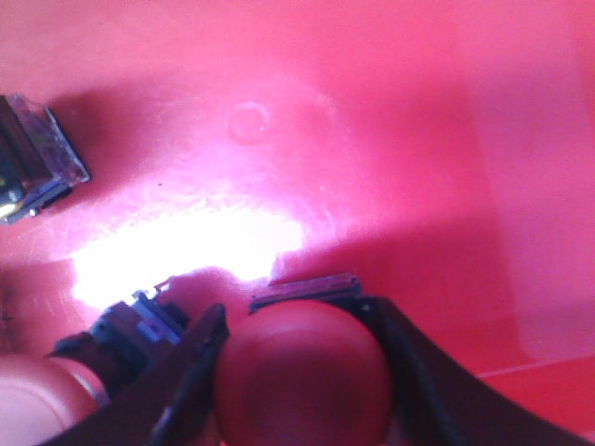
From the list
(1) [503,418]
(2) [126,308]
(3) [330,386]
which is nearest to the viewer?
(1) [503,418]

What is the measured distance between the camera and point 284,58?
16.9cm

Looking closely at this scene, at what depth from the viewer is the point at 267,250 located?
17.1 centimetres

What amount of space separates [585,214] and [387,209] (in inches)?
2.65

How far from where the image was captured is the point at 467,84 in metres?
0.163

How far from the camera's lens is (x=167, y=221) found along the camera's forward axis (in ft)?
0.568

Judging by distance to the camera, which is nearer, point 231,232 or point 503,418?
point 503,418

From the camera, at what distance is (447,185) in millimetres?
165

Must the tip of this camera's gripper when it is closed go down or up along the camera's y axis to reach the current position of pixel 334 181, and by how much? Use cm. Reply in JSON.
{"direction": "up", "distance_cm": 4.3}

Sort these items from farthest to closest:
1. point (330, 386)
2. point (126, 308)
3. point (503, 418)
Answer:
1. point (126, 308)
2. point (330, 386)
3. point (503, 418)

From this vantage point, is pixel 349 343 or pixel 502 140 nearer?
pixel 349 343

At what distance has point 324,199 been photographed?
0.554 ft

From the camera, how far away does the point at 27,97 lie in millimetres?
176

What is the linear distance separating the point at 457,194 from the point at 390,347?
89 mm

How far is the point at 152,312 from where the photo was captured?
6.29 inches

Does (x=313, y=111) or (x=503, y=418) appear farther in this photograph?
(x=313, y=111)

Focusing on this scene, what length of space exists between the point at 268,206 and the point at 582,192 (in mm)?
110

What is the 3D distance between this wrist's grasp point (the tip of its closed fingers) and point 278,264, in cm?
5.6

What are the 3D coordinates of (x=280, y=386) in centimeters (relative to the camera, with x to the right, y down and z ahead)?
(-0.3, 3.5, 9.1)

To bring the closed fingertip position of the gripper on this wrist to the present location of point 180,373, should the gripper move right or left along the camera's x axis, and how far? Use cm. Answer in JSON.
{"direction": "left", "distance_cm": 2.3}

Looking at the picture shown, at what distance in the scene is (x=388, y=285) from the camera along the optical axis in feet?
0.550

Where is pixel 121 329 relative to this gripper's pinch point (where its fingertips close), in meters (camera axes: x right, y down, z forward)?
(-0.058, 0.005, 0.030)

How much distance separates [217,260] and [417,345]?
3.92 inches

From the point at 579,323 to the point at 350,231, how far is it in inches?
3.36

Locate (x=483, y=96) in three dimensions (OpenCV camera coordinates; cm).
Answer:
(6.7, -4.1, 16.3)

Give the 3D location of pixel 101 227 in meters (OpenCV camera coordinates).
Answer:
(-0.073, 0.006, 0.175)

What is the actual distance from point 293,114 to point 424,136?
0.158 feet
